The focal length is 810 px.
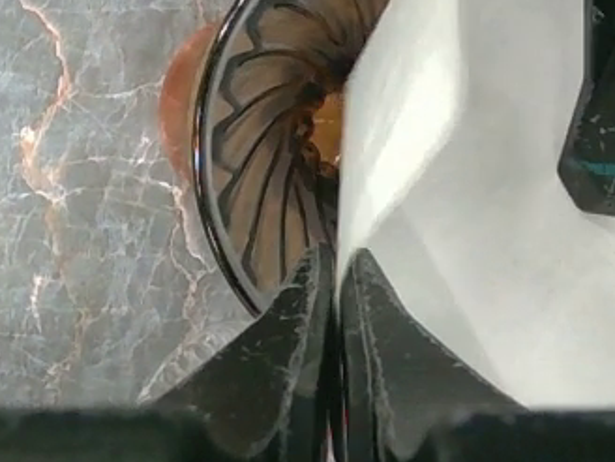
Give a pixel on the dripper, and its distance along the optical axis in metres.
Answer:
(278, 151), 0.182 metres

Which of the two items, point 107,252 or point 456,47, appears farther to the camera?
point 107,252

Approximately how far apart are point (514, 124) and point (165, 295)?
23.3cm

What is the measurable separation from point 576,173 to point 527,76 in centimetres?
2.2

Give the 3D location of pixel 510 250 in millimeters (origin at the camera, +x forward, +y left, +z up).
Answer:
(170, -43, -4)

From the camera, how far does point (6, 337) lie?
13.81 inches

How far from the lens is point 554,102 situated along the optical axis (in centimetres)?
16.1

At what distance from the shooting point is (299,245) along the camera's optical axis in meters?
0.187

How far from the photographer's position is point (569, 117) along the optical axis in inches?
6.34

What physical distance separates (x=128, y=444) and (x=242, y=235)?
13.7cm

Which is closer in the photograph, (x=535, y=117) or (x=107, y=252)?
(x=535, y=117)

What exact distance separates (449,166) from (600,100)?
1.30 inches

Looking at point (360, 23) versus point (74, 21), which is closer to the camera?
point (360, 23)

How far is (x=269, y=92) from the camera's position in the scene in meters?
0.174

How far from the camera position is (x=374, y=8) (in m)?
0.180

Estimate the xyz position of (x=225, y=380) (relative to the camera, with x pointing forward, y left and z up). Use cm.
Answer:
(8.7, 0.8, -1.5)

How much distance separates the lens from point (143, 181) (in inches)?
13.92

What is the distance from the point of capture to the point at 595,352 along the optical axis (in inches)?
6.64
